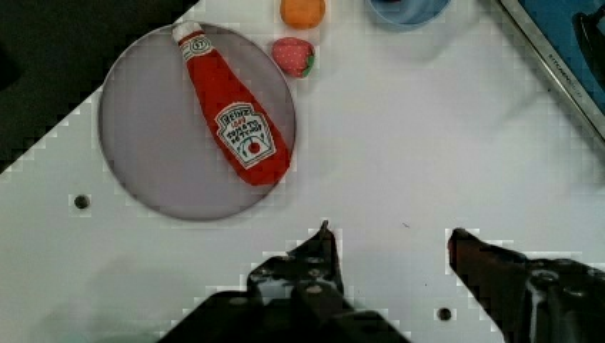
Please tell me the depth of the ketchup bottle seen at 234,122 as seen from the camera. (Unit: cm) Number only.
52.4
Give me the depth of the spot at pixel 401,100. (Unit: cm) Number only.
59.6
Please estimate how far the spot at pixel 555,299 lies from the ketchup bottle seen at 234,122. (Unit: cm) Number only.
44.8
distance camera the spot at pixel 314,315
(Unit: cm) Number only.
9.4
